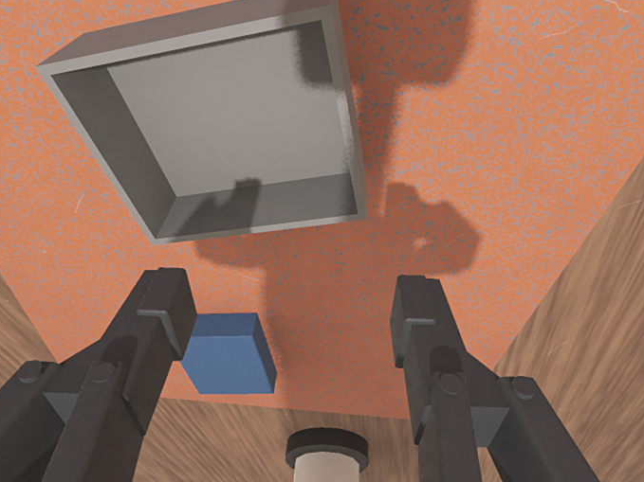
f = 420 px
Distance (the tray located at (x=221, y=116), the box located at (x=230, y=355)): 18.1 centimetres
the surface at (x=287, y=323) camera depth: 31.5 centimetres
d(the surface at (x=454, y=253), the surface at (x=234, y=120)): 14.9 centimetres
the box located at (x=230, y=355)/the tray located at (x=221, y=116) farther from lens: The box
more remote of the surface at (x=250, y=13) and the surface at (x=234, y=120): The surface at (x=234, y=120)
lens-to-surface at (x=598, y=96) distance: 18.7 centimetres
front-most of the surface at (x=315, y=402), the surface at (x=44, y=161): The surface at (x=44, y=161)
